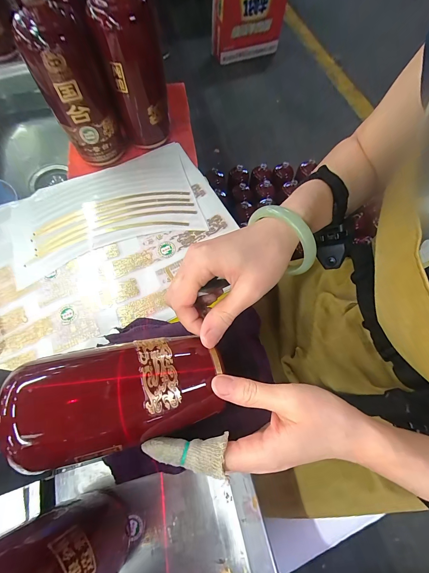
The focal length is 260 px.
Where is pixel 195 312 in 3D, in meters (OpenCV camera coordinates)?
(-0.017, 0.025, 0.221)

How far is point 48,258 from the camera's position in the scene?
0.35 m

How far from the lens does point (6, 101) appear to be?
0.60m

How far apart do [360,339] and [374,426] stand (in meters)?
0.16

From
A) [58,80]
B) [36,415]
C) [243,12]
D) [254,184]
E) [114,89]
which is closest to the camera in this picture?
[36,415]

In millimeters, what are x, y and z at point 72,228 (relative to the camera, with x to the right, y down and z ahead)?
(-207, -80, 376)

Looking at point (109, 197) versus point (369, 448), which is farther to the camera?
point (109, 197)

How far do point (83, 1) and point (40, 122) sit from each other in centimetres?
44.2

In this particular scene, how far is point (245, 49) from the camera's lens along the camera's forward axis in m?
2.23

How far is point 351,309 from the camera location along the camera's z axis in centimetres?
36.0

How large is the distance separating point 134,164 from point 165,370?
14.61 inches

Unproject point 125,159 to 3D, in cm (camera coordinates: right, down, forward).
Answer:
(-15.0, -20.6, 44.4)

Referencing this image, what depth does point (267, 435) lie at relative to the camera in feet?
0.59

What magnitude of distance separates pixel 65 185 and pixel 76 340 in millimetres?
261

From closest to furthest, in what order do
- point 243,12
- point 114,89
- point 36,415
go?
point 36,415 → point 114,89 → point 243,12

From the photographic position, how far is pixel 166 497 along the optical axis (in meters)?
0.24

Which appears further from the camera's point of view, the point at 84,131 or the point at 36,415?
the point at 84,131

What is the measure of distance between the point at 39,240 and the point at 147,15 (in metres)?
0.34

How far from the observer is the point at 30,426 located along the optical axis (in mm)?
169

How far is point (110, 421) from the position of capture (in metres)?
0.18

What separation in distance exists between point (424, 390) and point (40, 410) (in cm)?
37.5

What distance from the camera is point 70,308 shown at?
324mm
